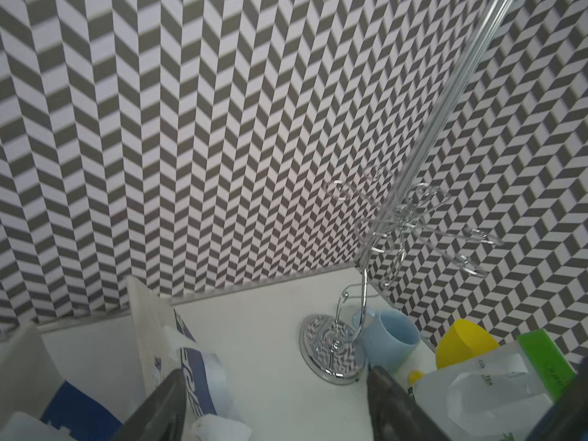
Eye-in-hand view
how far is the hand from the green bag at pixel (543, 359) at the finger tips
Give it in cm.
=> My estimate: 42.4cm.
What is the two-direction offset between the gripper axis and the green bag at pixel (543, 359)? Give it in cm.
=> Go 35.0cm to the right and 18.6cm down.
